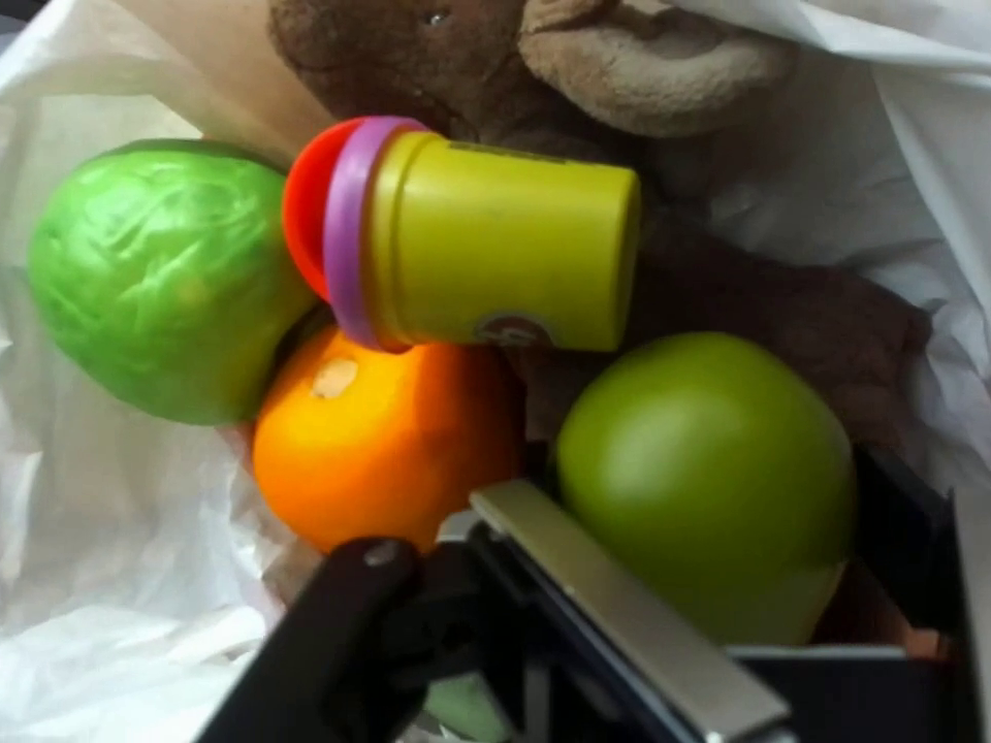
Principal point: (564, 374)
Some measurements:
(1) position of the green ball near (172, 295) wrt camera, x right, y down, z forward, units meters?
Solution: -0.095, -0.020, 0.185
